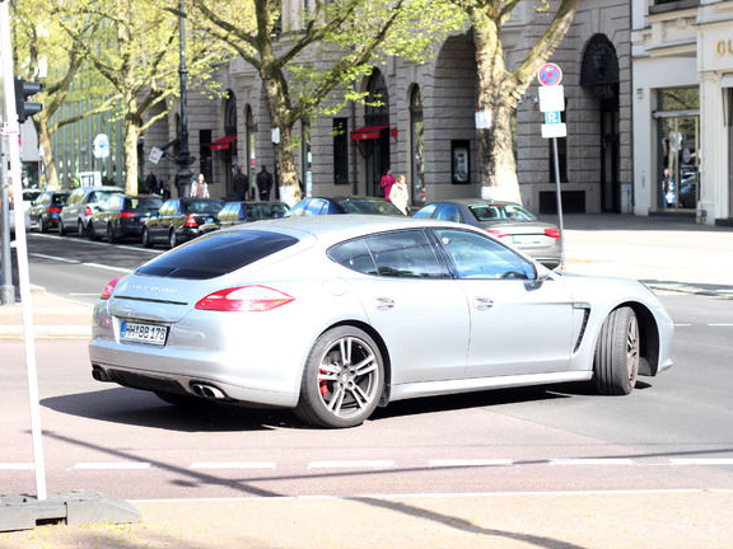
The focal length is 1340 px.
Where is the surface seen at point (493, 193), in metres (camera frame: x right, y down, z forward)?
(2.62, -1.67, 27.77)

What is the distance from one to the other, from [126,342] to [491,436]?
2.54m

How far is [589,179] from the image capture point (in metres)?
44.6

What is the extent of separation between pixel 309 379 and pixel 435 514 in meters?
2.63

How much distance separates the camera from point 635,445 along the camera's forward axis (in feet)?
28.0

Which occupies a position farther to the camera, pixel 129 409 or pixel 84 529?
pixel 129 409

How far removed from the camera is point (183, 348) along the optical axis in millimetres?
8700

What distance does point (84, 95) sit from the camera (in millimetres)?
64895

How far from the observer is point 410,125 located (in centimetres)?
5155

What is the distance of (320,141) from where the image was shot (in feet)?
191

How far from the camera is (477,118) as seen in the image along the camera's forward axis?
2720 cm

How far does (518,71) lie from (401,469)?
20676mm

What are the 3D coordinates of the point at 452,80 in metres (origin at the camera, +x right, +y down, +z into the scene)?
(3.15, -7.12, 49.28)

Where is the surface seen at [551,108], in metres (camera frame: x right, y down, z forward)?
(3.28, -2.94, 23.76)

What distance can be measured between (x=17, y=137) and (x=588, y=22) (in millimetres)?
37984

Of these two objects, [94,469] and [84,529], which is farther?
[94,469]

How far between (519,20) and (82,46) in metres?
17.7

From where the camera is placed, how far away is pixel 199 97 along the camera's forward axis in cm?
7191

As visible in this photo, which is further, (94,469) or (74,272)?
(74,272)

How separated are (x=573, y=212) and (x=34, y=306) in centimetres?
2893

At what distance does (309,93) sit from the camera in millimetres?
37112

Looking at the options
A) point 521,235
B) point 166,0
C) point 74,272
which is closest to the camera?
point 521,235

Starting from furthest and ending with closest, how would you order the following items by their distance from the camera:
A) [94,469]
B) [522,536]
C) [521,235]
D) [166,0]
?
[166,0], [521,235], [94,469], [522,536]
